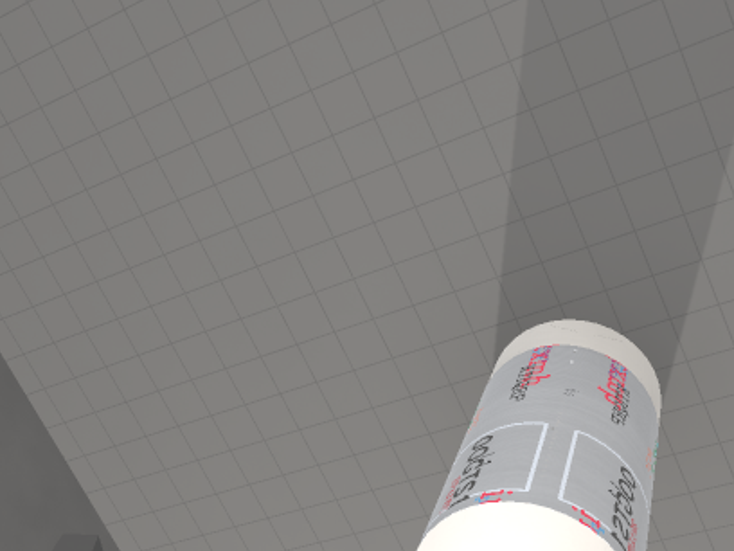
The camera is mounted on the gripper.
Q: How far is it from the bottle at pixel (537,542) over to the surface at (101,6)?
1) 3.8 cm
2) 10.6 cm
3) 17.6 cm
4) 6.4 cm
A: 3)
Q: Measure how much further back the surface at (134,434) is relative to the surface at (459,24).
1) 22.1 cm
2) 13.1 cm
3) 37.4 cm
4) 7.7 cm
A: 4)
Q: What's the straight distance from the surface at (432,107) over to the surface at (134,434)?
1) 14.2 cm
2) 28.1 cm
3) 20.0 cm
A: 1)
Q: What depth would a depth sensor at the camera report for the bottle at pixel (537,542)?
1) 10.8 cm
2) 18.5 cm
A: 2)
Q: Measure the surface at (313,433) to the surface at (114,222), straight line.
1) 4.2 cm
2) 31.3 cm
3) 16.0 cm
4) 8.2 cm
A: 4)
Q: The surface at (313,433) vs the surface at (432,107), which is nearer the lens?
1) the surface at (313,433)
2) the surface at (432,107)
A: 2)
